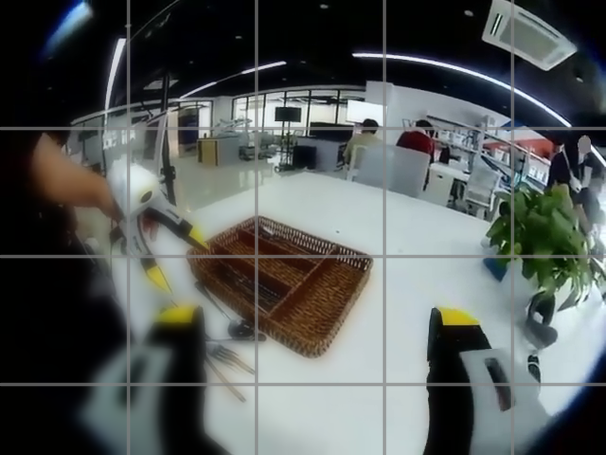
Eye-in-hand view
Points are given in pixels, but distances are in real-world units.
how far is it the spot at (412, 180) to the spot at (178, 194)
It's about 3.53 metres.
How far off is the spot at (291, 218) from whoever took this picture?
Its depth is about 0.67 metres.
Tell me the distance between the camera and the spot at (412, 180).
Estimated at 1.10 metres.
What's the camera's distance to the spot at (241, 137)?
Roughly 5.08 metres from the viewpoint.
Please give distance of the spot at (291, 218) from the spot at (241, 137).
Roughly 5.38 metres in a straight line.
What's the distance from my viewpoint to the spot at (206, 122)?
Approximately 5.46 metres.
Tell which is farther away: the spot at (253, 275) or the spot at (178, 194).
The spot at (178, 194) is further away.
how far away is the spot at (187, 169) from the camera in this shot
Estimated at 4.44 metres.
